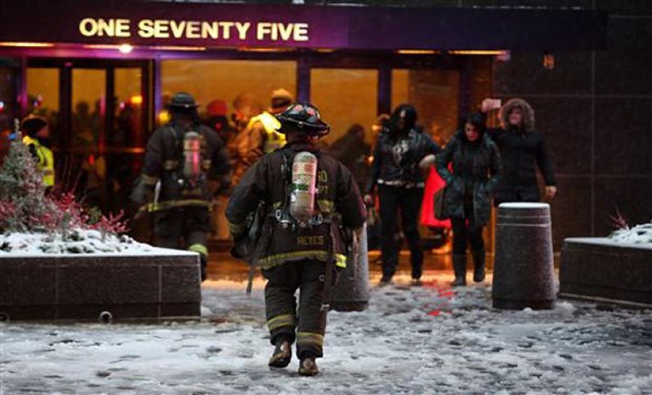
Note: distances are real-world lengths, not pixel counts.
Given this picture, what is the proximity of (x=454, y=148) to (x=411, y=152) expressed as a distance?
48cm

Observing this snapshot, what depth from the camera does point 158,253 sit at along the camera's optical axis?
14570mm

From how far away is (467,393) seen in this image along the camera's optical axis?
10.6 metres

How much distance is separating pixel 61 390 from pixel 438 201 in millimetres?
8629

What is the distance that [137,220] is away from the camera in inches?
804

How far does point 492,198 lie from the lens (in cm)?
1852

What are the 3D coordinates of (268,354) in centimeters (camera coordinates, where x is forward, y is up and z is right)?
(1241, -114, -42)

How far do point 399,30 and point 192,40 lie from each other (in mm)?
2425

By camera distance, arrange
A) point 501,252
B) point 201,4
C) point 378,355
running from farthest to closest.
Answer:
point 201,4 > point 501,252 > point 378,355

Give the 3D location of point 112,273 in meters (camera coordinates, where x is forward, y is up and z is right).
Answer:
(14.31, -0.63, -1.78)

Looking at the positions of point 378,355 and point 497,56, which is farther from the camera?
point 497,56

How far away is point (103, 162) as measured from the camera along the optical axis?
20922 millimetres

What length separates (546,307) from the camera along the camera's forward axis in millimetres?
15844

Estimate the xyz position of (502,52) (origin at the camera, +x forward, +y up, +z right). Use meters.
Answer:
(21.16, 1.79, 2.19)

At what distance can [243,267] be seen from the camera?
67.2 ft

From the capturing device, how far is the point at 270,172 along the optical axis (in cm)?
1160

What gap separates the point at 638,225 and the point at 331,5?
198 inches

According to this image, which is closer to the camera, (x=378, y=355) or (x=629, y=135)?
(x=378, y=355)

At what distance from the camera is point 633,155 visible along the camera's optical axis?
72.1 ft

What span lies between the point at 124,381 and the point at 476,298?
660cm

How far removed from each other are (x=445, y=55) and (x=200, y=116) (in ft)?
10.5

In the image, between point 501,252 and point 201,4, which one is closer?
point 501,252

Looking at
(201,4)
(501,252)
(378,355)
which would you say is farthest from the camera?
(201,4)
